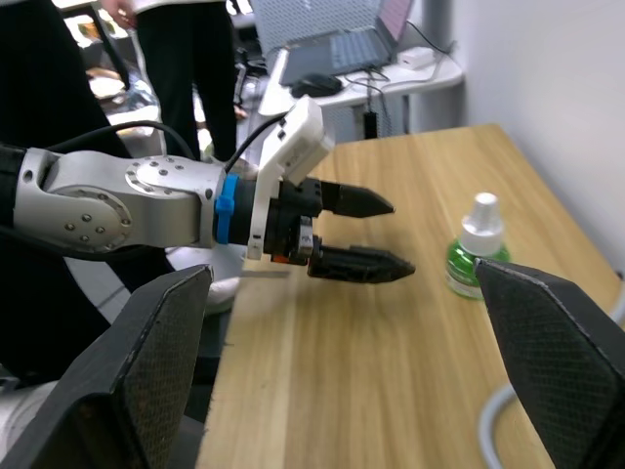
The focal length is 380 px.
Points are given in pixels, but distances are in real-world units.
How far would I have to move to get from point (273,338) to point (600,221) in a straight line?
28.5 centimetres

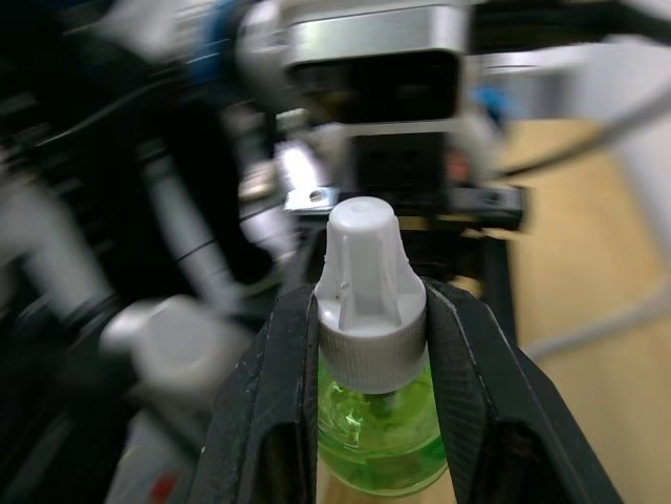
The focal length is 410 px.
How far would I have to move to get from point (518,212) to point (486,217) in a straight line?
1.0 centimetres

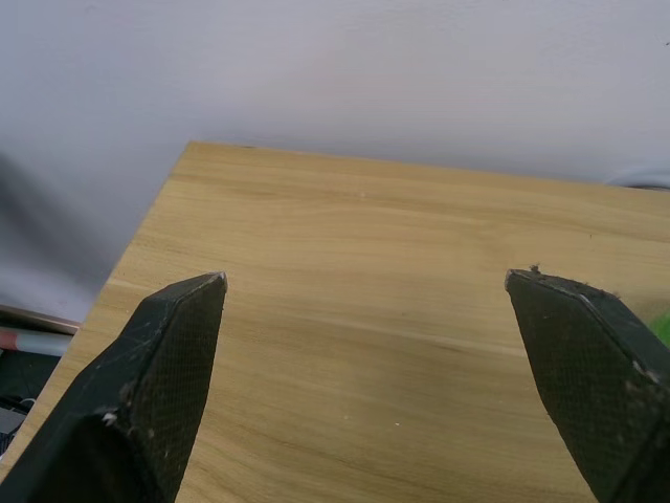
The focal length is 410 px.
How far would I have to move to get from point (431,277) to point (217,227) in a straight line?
11.8 centimetres

